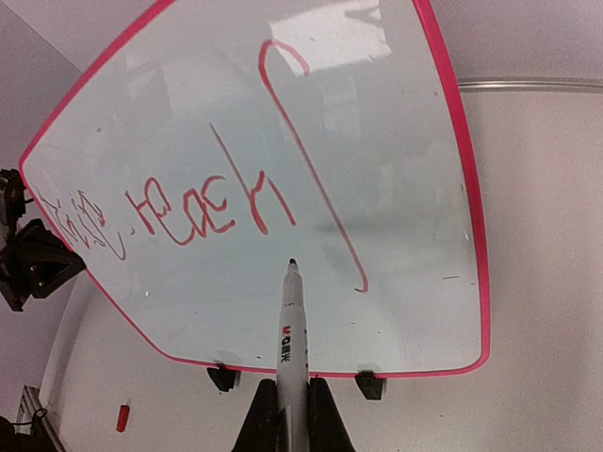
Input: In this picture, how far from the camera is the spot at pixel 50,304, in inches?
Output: around 23.5 in
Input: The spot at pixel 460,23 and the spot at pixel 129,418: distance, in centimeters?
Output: around 67.5 cm
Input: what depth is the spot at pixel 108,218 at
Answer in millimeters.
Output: around 221 mm
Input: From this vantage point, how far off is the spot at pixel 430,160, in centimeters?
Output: around 12.4 cm
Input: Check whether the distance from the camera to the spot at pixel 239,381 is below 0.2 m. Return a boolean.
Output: false
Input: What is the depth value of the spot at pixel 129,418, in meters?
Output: around 0.367 m
